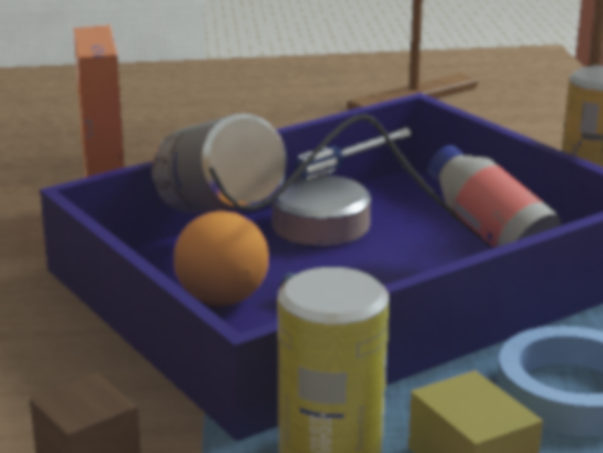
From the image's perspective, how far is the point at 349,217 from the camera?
1.069 meters

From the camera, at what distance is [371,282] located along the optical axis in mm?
767

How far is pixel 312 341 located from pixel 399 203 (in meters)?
0.439

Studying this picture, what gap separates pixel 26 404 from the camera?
2.819 feet

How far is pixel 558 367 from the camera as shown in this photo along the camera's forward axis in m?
0.912

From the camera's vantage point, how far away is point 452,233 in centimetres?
110.4

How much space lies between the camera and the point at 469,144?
45.79 inches

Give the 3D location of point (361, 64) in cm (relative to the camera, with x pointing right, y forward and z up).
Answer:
(7.2, 154.1, 19.8)

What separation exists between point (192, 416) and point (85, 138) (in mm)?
303

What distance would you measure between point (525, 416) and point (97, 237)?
1.136ft

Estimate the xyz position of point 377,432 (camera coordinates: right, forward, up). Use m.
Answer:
(0.047, 0.782, -0.128)

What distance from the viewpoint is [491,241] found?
98.8cm

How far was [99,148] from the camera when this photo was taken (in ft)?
3.451

